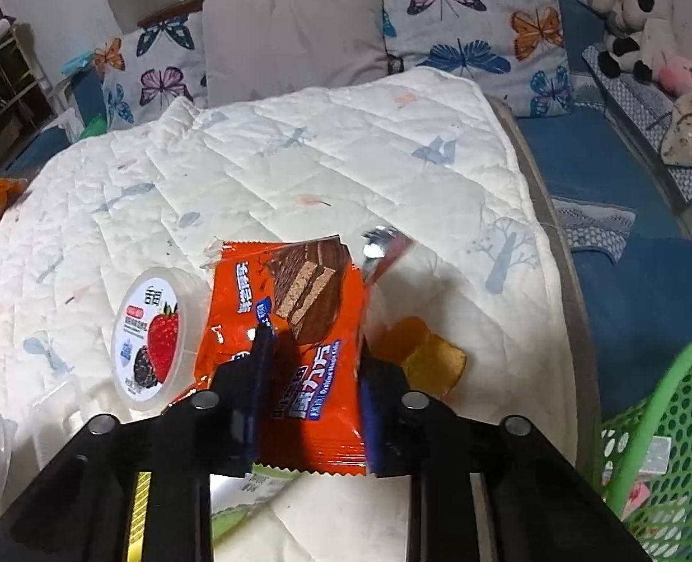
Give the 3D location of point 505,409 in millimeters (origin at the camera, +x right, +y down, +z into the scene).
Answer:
(84, 68, 159)

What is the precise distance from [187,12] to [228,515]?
4.370 ft

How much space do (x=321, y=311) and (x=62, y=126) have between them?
1859 mm

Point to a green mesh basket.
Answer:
[686, 451]

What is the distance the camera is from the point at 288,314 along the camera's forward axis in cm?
12.9

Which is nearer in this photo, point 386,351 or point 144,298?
point 386,351

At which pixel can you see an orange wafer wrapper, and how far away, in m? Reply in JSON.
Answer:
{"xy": [299, 332], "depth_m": 0.121}

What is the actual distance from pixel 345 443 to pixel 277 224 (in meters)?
0.20

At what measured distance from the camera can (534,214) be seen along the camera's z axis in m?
0.23

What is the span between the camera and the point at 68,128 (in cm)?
115.7

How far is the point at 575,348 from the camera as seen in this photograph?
17.7cm

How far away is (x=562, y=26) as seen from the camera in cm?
67.2

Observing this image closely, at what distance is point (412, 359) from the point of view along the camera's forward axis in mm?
157

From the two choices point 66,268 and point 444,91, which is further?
point 444,91

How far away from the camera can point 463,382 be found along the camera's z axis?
17.1cm

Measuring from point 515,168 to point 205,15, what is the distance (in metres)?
1.09

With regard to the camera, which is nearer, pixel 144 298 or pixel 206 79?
pixel 144 298

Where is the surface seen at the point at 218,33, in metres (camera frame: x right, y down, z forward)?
(-0.383, -0.768, 0.817)

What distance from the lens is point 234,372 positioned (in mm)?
93
